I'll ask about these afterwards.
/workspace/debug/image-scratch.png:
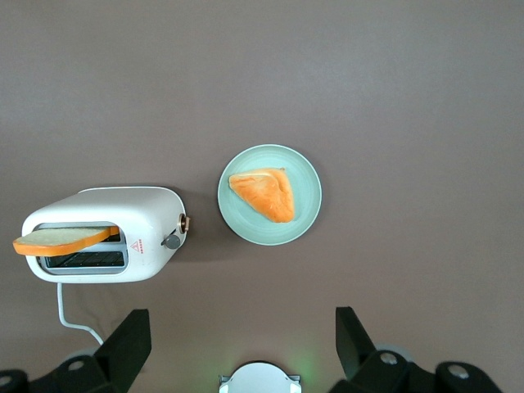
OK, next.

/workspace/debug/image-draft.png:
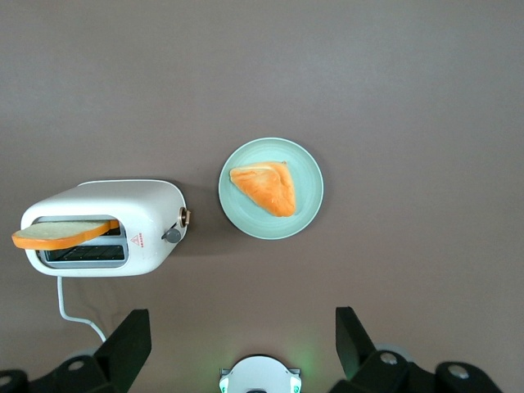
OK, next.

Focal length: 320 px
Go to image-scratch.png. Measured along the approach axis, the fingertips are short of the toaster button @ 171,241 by 34.3 cm.
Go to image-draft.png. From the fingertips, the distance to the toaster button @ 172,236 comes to 37.0 cm.
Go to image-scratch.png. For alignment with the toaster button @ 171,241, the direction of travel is left.
